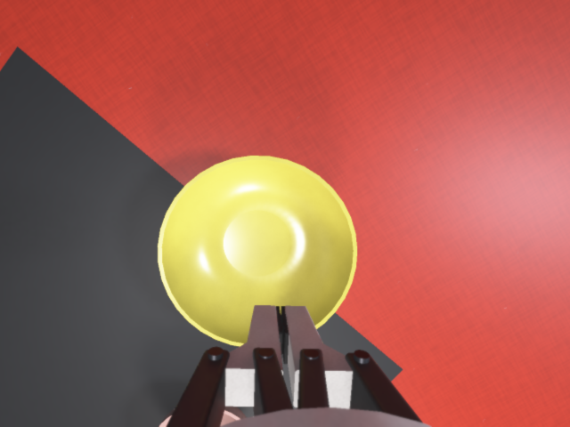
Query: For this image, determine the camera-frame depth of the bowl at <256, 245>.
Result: Approx. 275 mm
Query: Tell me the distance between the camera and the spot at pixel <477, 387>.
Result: Approx. 323 mm
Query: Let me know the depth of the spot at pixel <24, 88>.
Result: Approx. 240 mm
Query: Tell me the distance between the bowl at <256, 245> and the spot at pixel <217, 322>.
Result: Approx. 71 mm
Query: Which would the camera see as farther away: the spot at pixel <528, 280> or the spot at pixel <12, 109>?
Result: The spot at pixel <528, 280>
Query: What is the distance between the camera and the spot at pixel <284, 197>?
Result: Approx. 267 mm
